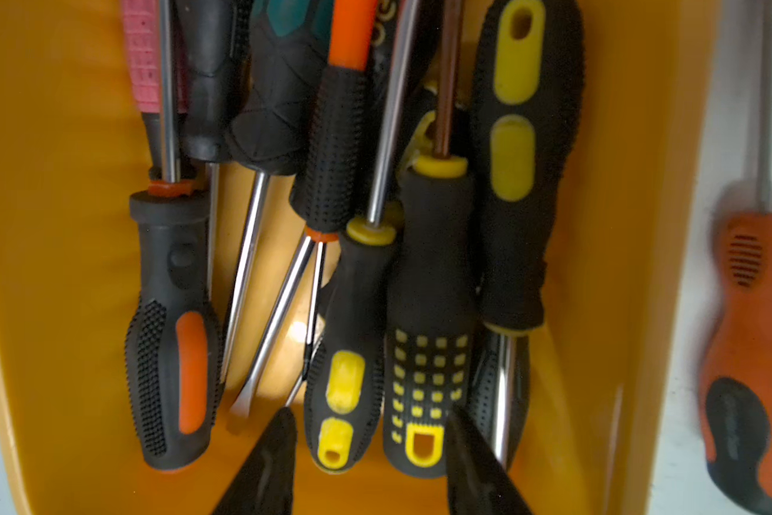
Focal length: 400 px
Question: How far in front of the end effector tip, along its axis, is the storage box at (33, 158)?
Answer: ~4 cm.

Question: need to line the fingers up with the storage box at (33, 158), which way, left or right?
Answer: Left.

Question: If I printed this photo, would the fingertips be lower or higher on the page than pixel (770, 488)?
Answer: Higher.

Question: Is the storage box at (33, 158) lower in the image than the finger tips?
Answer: No.

